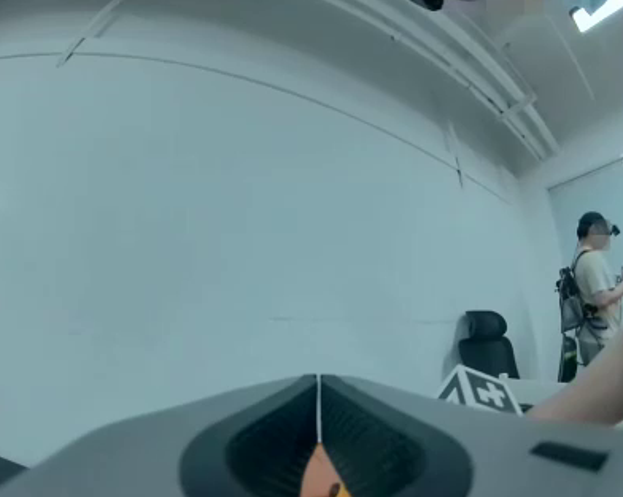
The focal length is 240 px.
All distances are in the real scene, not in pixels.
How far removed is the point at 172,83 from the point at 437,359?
1.804m

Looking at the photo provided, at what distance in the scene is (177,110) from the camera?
84.6cm

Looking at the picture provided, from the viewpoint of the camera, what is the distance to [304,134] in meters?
1.064

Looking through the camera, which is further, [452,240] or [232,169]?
[452,240]

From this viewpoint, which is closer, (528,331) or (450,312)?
(450,312)

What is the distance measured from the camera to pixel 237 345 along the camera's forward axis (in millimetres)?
735

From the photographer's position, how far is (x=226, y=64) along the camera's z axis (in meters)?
0.997

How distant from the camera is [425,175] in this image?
4.460 ft

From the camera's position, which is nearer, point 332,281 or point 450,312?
point 332,281

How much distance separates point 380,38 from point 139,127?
2121mm

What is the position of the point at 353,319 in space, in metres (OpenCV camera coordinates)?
(0.167, 0.287, 0.920)

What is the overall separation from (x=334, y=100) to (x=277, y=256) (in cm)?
95.1

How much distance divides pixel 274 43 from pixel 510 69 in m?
2.152

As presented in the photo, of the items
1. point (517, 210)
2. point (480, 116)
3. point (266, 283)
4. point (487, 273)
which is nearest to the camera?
point (266, 283)

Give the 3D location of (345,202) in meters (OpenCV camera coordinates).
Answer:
(0.152, -0.208, 1.053)

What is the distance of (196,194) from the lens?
0.804 meters

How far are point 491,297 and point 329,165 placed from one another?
4.526 ft

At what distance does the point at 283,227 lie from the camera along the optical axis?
90.6cm

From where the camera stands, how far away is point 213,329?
28.35 inches

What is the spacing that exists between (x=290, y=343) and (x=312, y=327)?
0.101 meters

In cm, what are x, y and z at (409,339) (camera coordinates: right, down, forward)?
(44.7, 41.6, 100.2)

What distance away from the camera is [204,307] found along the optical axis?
72.6 cm

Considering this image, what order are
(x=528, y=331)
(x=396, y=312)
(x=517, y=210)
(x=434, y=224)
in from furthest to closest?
(x=517, y=210), (x=528, y=331), (x=434, y=224), (x=396, y=312)
